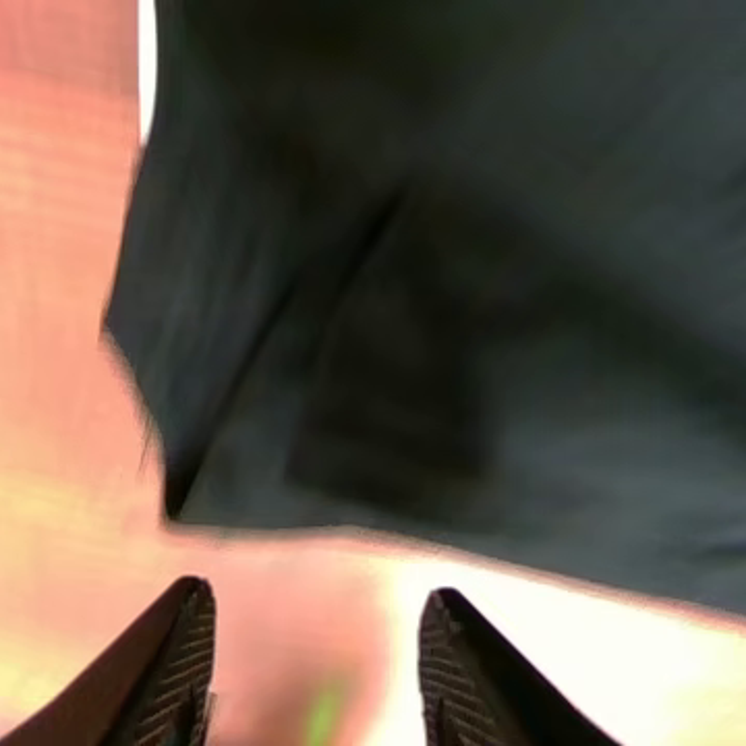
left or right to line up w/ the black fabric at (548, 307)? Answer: The answer is right.
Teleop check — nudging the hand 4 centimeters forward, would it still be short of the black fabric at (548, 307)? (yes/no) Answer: Yes.
